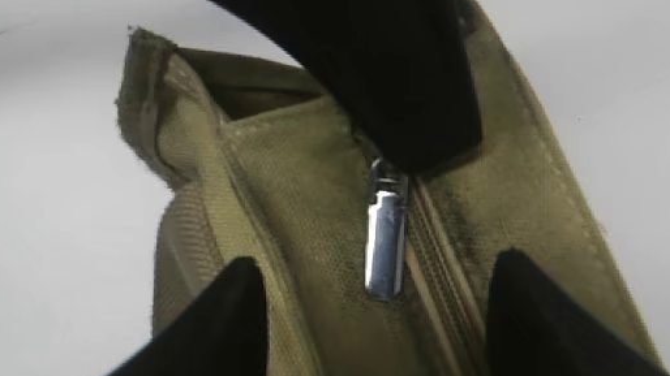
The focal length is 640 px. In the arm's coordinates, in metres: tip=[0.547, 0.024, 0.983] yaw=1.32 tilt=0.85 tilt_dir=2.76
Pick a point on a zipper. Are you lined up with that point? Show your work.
Zipper: pixel (442, 264)
Going straight down, the gripper lands at: (364, 327)
Offset right in the picture ≈ 0.017 m
Offset up in the picture ≈ 0.014 m
Picture right, in the arm's axes = (cos(yaw), sin(yaw)) = (cos(1.32), sin(1.32)) = (0.248, 0.969)
Picture up, in the arm's axes = (-sin(yaw), cos(yaw)) = (-0.969, 0.248)
Move = offset right × picture right + offset up × picture up = 0.017 × (0.248, 0.969) + 0.014 × (-0.969, 0.248) = (-0.009, 0.020) m
New position = tip + move = (0.547, 0.024) + (-0.009, 0.020) = (0.538, 0.044) m
Distance to move = √((-0.009)² + 0.020²) = 0.022 m
Lined up (within 0.02 m)? 0.022 ≥ 0.02, so no
